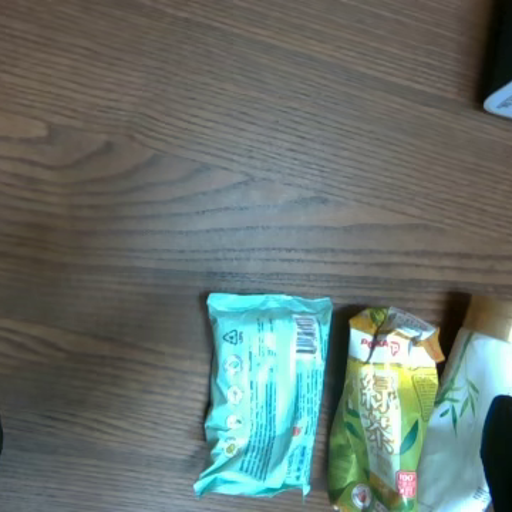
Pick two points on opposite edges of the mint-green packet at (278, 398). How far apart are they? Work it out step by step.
Real span ≈ 6.8 cm
Edges: (211, 393), (318, 401)
Apparent span = √((318 - 211)² + (401 - 393)²) = 107 px
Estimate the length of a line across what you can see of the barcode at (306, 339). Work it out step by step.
Real span ≈ 2.4 cm
Edges: (304, 317), (308, 355)
Apparent span = √((308 - 304)² + (355 - 317)²) = 38 px
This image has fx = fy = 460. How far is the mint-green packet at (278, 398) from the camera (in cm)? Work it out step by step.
Depth = focal length · real span / apparent span = 460 · 6.8 / 107 = 29.2 cm
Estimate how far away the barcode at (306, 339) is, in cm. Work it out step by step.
Depth = focal length · real span / apparent span = 460 · 2.4 / 38 = 29.1 cm
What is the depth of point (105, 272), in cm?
29.3
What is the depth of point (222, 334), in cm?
28.6
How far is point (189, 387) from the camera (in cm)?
30.4
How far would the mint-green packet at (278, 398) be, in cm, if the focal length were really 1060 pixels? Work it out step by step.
Depth = focal length · real span / apparent span = 1060 · 6.8 / 107 = 67.4 cm
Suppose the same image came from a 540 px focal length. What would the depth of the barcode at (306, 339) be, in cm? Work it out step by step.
Depth = focal length · real span / apparent span = 540 · 2.4 / 38 = 34.1 cm
